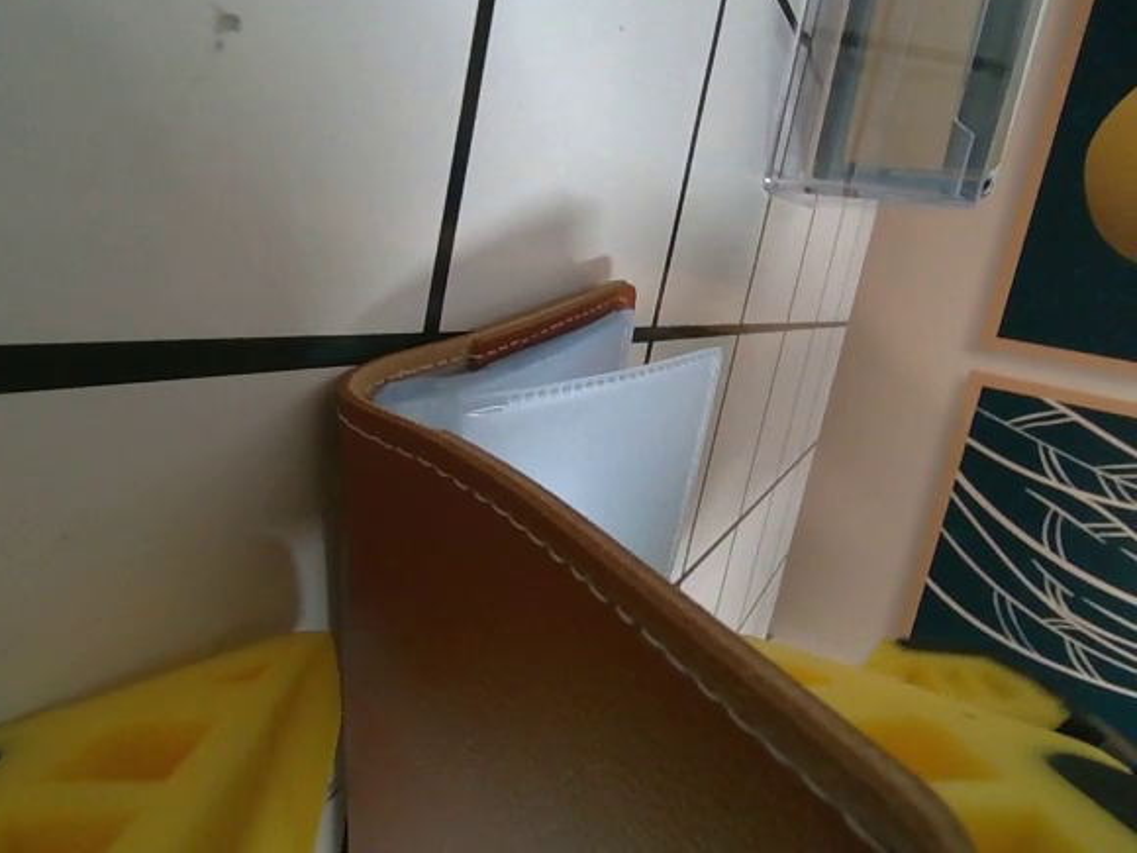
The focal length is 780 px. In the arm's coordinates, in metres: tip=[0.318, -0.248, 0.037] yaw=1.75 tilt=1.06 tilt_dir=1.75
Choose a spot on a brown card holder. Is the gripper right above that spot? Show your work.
Brown card holder: at (542, 701)
Spot straight below the gripper: (336, 590)
Offset right in the image ≈ -0.013 m (as if seen from straight overhead; perspective puts the point's pixel right of the landing spot)
Offset up in the image ≈ 0.013 m (as if seen from straight overhead; perspective puts the point's pixel below the landing spot)
Image right, in the arm's axes = (cos(yaw), sin(yaw)) = (cos(1.75), sin(1.75)) = (-0.178, 0.984)
Image up, in the arm's axes = (-sin(yaw), cos(yaw)) = (-0.984, -0.178)
Move = offset right × image right + offset up × image up = -0.013 × (-0.178, 0.984) + 0.013 × (-0.984, -0.178) = (-0.010, -0.015) m
Target = tip + move = (0.318, -0.248) + (-0.010, -0.015) = (0.308, -0.263) m
Length of the move = √((-0.010)² + (-0.015)²) = 0.018 m
Lined up (within 0.02 m)? 0.018 < 0.02, so yes
